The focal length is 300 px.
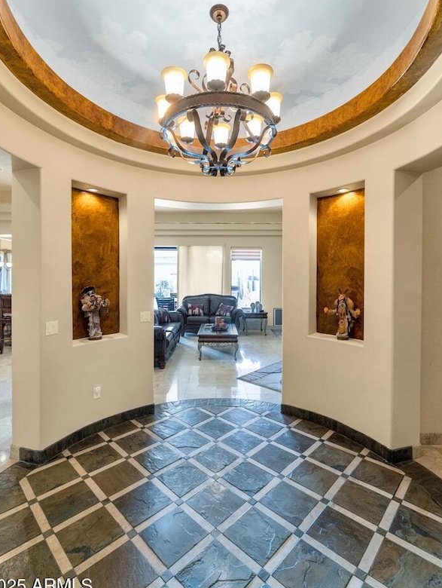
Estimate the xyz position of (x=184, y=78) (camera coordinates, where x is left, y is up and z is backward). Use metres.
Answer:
(0.22, 1.32, -1.85)

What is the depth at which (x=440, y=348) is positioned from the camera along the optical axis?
9.30 feet

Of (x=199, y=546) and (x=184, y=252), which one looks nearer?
(x=199, y=546)

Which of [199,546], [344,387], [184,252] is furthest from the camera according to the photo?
[184,252]

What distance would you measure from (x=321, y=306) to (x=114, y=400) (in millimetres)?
2496

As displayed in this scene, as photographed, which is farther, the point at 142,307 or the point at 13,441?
the point at 142,307

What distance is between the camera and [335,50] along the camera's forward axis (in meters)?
2.25

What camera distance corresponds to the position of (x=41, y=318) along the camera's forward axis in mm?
2543

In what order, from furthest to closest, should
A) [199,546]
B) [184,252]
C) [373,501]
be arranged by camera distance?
[184,252], [373,501], [199,546]

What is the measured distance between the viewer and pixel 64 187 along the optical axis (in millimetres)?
2733

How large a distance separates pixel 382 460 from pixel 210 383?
2.53 meters

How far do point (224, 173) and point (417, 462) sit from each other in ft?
9.51

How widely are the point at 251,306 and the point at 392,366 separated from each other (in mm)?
6441

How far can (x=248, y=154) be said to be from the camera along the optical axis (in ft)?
6.83

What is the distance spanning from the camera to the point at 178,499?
7.05ft

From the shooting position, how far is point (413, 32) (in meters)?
2.01

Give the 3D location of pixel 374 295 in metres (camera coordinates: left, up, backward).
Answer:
(-1.41, -0.02, -2.74)

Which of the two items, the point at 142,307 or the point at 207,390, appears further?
the point at 207,390

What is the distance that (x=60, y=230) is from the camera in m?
2.71

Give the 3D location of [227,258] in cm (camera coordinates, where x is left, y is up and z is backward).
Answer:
(-21, 108, -929)

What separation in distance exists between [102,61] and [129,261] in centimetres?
174

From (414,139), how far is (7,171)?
566cm

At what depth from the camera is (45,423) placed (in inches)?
103
